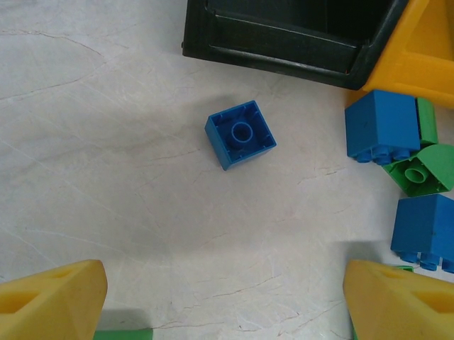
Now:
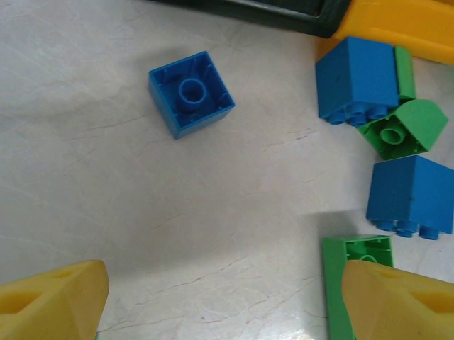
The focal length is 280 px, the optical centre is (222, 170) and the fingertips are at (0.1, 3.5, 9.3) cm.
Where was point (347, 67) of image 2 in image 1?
[373, 115]
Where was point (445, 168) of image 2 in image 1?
out of view
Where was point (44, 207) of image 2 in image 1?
[119, 220]
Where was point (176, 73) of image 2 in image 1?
[228, 117]
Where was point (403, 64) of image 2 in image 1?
[425, 113]
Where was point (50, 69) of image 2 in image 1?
[130, 111]
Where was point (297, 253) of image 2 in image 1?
[325, 276]
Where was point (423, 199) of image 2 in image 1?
[444, 234]
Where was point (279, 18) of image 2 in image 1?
[315, 74]
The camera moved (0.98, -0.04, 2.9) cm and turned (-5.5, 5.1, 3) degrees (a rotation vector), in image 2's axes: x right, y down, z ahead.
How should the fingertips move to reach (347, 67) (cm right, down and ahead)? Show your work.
Match in image 1: (373, 115)
Lens distortion: small
Without the rotation = (373, 115) rotated by (5.5, -5.1, -3) degrees = (342, 82)
Parallax in y = 82 − 67 = 15 px
Pixels from centre = 82 − 170 = -88 px
Depth = (focal length × move down − pixels from centre × move ahead) / parallax = (280 × (-0.04) − (-88) × 2.9) / 15 = (-11.2 − (-255.2)) / 15 = 244 / 15 = 16.3 cm
Right of the camera = (x − centre x) × depth / focal length = (347 − 222) × 16.3 / 280 = 7.3 cm
Down from the camera = (y − centre y) × depth / focal length = (67 − 170) × 16.3 / 280 = -6.0 cm
From the fingertips = (right, down, depth) − fingertips = (7.3, -6.0, 16.3) − (0.1, 3.5, 9.3) = (7.2, -9.5, 7.0) cm
Would closing now pinch that exact spot? no
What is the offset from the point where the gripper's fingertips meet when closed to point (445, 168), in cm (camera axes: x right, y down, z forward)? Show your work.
Match in image 1: out of view, so can't triangulate
Depth ≈ 16.2 cm
Right of the camera ≈ 13.1 cm
Down from the camera ≈ -0.2 cm
From the fingertips = (right, down, depth) − fingertips = (13.1, -0.2, 16.2) − (0.1, 3.5, 9.3) = (13.0, -3.7, 6.9) cm
Would closing now pinch that exact spot? no
